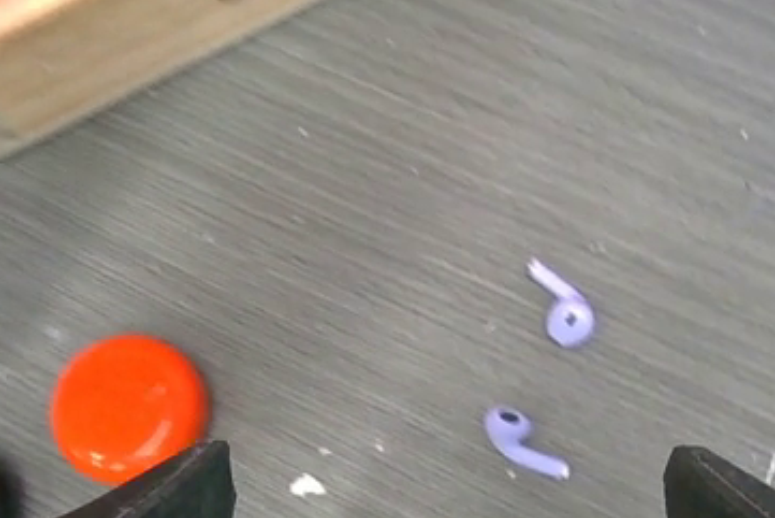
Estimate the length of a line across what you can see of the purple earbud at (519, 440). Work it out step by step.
True size ~ 3.3 cm
Edge pixels: (489, 410), (557, 478)
Apparent size = sqrt((557 - 489)**2 + (478 - 410)**2) = 96 px
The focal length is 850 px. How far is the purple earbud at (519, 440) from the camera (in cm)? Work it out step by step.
Distance = focal length * true size / apparent size = 850 * 3.3 / 96 = 29.2 cm
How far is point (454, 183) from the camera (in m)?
0.306
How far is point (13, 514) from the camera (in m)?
0.272
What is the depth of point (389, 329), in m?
0.293
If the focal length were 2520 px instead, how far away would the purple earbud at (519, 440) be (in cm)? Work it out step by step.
Distance = focal length * true size / apparent size = 2520 * 3.3 / 96 = 86.6 cm
